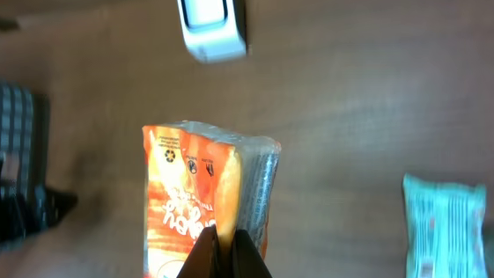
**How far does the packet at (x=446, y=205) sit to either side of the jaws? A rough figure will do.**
Roughly 9 in to the right for the packet at (x=446, y=205).

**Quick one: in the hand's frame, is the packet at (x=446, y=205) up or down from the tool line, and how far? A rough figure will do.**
The gripper's vertical error to the packet at (x=446, y=205), expressed in its own frame, is 5 in down.

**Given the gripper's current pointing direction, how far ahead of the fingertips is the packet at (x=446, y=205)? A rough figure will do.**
Roughly 7 in.

